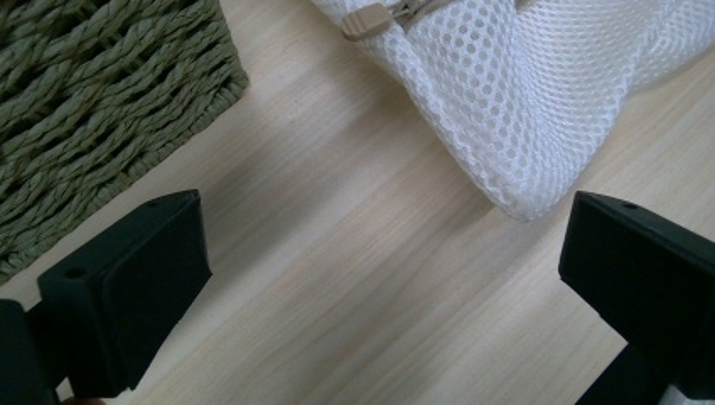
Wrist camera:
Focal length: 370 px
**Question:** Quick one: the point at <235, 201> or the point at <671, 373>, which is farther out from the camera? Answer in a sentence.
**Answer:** The point at <235, 201> sits farther back.

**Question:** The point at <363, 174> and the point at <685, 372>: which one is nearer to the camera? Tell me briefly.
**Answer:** Looks like the point at <685, 372>.

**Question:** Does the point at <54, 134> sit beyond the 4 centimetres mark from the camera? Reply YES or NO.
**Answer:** YES

